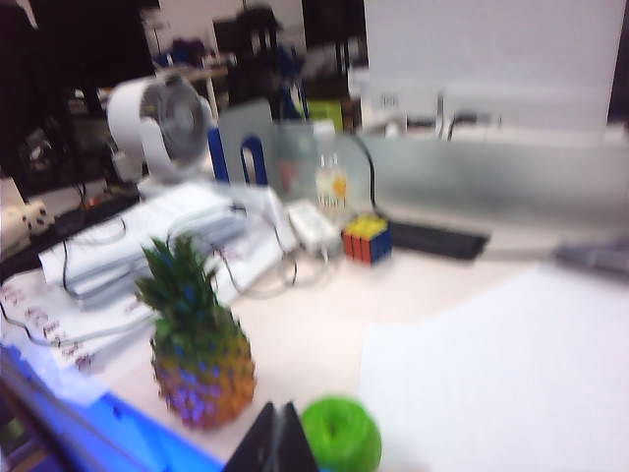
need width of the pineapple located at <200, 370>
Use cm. Approximately 8.7 centimeters.
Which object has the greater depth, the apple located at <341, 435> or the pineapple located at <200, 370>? The pineapple.
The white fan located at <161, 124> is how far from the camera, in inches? Approximately 39.3 inches.
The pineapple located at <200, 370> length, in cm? Approximately 20.7 centimeters.
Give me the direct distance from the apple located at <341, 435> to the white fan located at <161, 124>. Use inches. Approximately 32.8 inches.
